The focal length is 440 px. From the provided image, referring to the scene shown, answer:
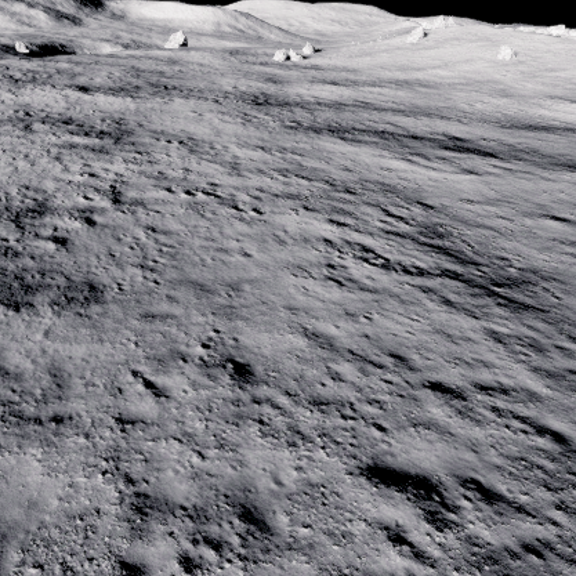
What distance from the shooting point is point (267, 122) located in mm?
40426

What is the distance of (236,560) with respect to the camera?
6.69m

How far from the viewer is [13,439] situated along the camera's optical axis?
8745 millimetres

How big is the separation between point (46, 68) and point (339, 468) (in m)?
75.5

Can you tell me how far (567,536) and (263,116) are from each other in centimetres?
4166

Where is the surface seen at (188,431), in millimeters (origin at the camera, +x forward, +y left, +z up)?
(9016, 2020, -2960)

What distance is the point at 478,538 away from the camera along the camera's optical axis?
23.0 ft

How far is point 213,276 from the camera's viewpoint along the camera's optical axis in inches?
589

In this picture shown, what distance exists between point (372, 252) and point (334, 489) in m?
11.0

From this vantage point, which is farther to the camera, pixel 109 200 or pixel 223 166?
pixel 223 166

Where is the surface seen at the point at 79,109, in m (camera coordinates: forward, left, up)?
(40.55, 18.07, 15.43)

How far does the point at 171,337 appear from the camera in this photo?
11.9 meters

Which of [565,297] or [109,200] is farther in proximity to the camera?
[109,200]

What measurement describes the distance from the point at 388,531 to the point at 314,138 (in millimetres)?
32272

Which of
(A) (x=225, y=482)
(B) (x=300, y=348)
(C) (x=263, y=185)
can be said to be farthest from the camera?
(C) (x=263, y=185)

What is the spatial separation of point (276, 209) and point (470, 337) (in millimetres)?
11509

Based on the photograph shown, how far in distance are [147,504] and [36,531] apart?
1682 mm

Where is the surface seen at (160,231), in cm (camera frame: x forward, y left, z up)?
(1811, 503, 222)

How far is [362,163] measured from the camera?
29288mm

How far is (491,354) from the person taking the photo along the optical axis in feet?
38.3

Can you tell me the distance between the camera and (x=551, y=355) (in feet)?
38.4

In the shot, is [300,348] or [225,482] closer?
[225,482]

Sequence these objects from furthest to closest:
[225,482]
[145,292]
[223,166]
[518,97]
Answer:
1. [518,97]
2. [223,166]
3. [145,292]
4. [225,482]
